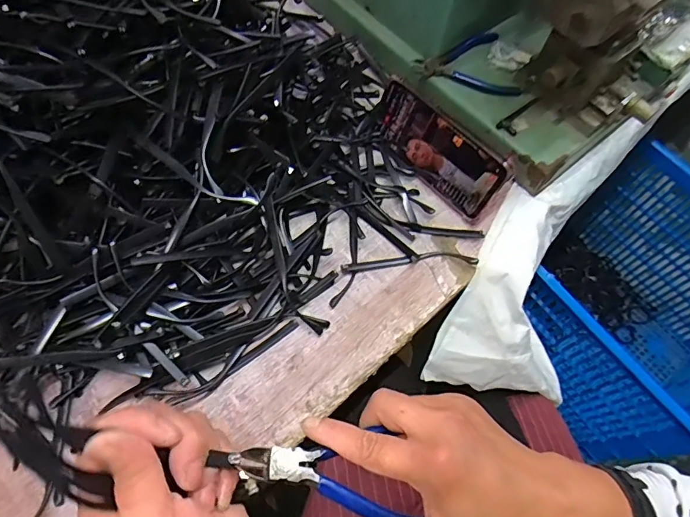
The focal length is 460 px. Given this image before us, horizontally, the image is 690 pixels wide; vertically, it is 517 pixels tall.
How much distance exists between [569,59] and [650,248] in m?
0.968

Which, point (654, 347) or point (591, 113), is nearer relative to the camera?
point (591, 113)

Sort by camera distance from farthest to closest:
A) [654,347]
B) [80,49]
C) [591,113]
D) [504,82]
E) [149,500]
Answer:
1. [654,347]
2. [504,82]
3. [591,113]
4. [80,49]
5. [149,500]

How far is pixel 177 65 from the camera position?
0.407 meters

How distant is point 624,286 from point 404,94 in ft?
3.660

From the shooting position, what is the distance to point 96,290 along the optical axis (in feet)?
1.265

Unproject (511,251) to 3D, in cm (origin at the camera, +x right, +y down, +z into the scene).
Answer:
(17.7, -0.7, 48.4)

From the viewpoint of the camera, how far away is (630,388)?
84.8 centimetres

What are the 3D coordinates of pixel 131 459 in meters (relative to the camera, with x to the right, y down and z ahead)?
(-0.092, 0.087, 0.200)

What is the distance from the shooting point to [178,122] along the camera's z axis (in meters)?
0.393

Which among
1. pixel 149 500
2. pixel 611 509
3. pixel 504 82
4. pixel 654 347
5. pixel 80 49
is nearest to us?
pixel 149 500

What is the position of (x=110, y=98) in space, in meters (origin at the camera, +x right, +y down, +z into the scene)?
(-0.198, -0.135, 0.389)

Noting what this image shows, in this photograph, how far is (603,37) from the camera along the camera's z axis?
418mm

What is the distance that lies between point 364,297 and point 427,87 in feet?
0.888

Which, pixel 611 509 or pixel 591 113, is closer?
pixel 611 509

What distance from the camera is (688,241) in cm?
111.2

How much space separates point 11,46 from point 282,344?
326 mm

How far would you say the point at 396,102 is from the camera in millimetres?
491

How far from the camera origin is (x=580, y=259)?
1.317m

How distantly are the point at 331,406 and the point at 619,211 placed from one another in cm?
113.6

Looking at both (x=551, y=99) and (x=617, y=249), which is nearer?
(x=551, y=99)

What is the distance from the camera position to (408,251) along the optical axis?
1.540 ft

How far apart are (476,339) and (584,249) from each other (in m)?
1.037
